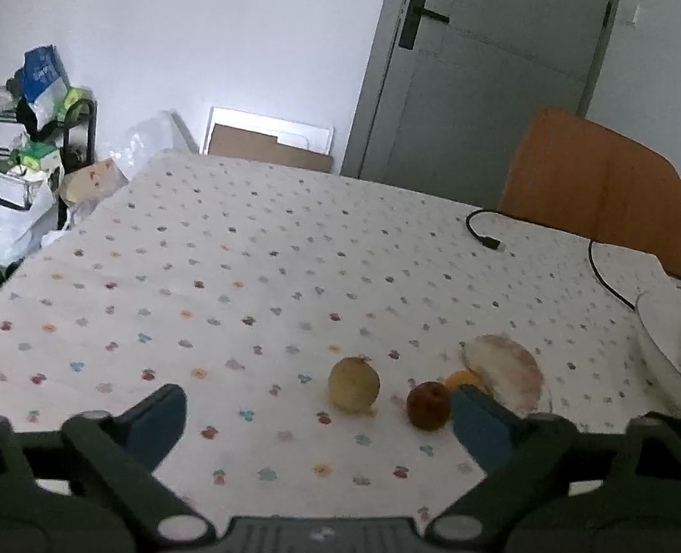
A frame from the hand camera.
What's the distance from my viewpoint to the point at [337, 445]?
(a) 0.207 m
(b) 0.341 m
(a)
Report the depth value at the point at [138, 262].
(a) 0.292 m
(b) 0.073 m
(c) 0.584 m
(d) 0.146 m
(a)
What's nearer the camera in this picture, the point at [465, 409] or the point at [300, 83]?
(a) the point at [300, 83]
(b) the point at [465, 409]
(b)
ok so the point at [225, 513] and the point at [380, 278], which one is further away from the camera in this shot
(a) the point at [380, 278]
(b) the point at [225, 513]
(a)
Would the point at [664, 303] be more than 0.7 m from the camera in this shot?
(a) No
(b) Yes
(a)
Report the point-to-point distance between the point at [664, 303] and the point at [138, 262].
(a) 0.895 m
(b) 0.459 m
(b)
